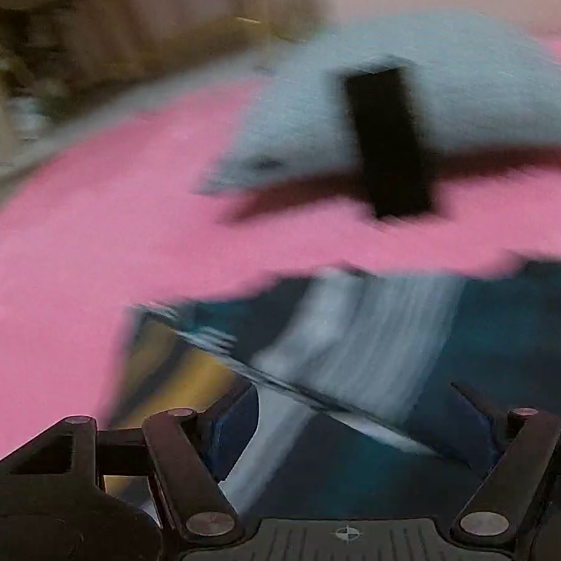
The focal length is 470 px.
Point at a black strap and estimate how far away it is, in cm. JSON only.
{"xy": [389, 145], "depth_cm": 40.7}
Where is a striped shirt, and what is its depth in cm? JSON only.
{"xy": [473, 345], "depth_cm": 28.0}
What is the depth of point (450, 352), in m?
0.28
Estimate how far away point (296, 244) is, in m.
0.43
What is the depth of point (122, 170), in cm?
75.9
